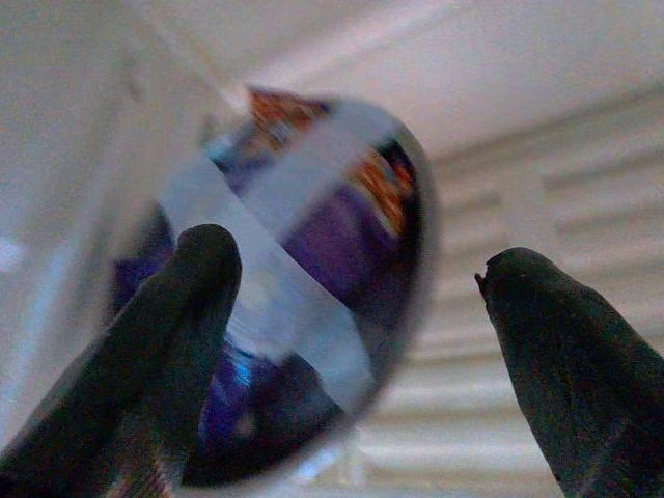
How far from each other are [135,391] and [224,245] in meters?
0.039

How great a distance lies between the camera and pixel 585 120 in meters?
0.250

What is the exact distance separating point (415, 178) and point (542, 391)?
0.087 meters

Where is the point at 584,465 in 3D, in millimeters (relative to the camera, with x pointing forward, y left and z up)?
(65, -40, -35)

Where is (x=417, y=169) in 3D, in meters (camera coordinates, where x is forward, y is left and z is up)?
(0.149, -0.031, 0.026)

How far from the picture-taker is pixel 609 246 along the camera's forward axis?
0.223m

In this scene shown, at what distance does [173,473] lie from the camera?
0.071 metres

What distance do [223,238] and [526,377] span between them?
6.9 centimetres

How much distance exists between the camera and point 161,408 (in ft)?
0.206

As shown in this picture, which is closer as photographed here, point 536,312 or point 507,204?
point 536,312

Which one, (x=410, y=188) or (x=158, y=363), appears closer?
(x=158, y=363)

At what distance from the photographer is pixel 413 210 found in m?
0.142

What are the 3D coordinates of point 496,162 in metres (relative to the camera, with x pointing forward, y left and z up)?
(0.276, -0.110, 0.053)

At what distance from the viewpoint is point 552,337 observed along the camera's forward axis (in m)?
0.072

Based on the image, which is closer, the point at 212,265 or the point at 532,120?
the point at 212,265

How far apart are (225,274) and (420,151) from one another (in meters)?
0.097

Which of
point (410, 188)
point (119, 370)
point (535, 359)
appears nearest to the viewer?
point (119, 370)

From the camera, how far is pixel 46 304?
20.7cm

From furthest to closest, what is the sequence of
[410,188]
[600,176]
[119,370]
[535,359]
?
[600,176]
[410,188]
[535,359]
[119,370]

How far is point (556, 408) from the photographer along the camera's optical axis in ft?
0.237

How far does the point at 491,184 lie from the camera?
27.4 centimetres
